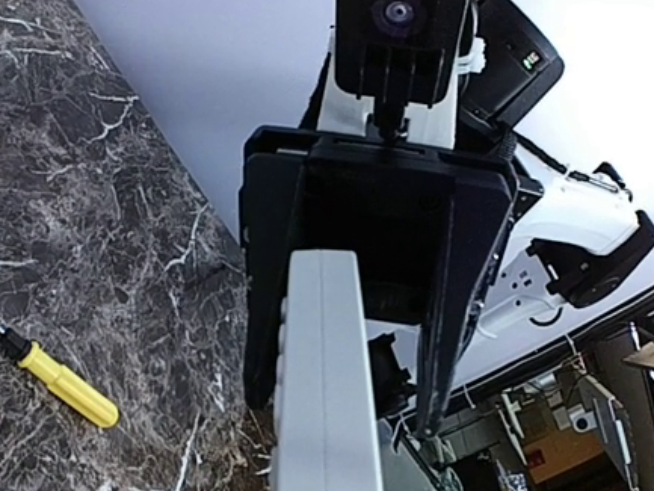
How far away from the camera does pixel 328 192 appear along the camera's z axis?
178mm

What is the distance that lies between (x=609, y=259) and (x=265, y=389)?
0.414 m

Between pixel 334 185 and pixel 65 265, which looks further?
pixel 65 265

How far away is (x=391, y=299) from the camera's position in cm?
19.7

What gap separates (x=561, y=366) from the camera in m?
0.816

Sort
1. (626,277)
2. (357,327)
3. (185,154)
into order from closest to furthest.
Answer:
1. (357,327)
2. (626,277)
3. (185,154)

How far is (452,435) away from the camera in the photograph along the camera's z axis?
12.468ft

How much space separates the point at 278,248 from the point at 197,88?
623 millimetres

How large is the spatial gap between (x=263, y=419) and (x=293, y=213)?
422 millimetres

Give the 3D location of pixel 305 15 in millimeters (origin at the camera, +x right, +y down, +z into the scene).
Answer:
(-28, -315, 666)

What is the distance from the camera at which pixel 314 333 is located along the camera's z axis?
12.0 cm

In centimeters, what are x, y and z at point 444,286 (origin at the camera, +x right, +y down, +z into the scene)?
(3.3, 1.1, 14.4)

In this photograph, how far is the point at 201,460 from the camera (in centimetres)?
40.3

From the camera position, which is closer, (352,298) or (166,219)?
(352,298)

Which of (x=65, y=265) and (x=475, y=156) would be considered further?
(x=65, y=265)

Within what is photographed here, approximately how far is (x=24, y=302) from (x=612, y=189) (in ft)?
1.606

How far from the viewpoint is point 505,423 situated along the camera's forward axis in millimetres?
3859

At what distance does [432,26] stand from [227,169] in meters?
0.638

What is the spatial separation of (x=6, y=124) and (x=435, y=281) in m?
0.396

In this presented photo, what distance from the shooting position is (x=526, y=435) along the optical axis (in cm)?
402.2

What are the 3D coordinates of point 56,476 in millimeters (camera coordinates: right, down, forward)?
(-165, 139, 264)

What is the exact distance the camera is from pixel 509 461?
382.4 cm

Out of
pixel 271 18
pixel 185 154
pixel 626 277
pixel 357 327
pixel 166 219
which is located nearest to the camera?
pixel 357 327
